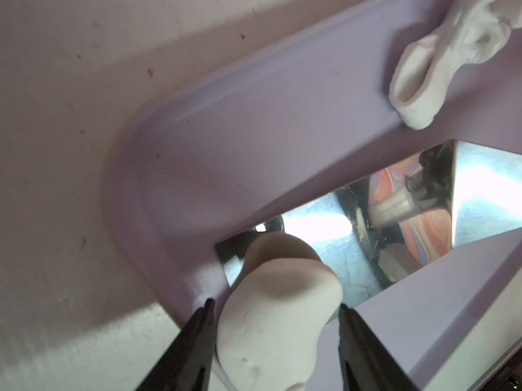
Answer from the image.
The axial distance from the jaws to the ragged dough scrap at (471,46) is 7.8 cm.
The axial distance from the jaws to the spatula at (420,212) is 5.2 cm.
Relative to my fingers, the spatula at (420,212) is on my right.
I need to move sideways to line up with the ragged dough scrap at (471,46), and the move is 9.8 cm to the right.
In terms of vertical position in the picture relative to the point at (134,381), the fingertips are further up.
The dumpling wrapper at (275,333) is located 0.6 cm from the end effector's fingertips.
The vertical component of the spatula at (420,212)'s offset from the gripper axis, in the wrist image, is 1.2 cm up.
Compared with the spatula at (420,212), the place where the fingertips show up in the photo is lower.
